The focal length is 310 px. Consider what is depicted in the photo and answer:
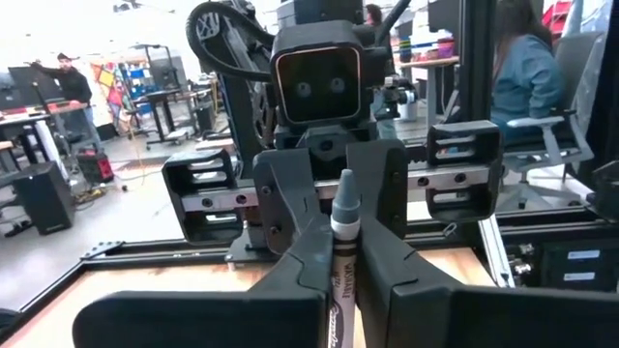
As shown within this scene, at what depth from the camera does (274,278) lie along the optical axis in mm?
62

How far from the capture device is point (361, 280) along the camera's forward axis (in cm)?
8.9

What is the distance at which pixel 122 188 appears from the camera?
3984 mm

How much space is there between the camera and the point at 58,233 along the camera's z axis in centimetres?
296.3

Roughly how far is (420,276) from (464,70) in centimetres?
45.1

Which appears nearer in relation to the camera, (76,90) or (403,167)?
(403,167)

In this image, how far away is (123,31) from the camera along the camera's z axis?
4.593 m

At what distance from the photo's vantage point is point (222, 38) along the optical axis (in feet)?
1.323

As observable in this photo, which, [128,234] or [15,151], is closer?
[128,234]

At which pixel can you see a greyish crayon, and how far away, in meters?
[344, 227], 0.087 meters

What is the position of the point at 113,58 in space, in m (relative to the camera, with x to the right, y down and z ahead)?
(-2.946, -1.759, 4.617)

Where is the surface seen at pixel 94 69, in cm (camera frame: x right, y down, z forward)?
(-316.4, -156.6, 451.5)

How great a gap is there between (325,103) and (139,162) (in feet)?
18.029

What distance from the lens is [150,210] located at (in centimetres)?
320.7

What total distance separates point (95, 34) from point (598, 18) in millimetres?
5546

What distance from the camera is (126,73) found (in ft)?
15.485

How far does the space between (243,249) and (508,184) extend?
2517 mm

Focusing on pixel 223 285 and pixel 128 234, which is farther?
pixel 128 234
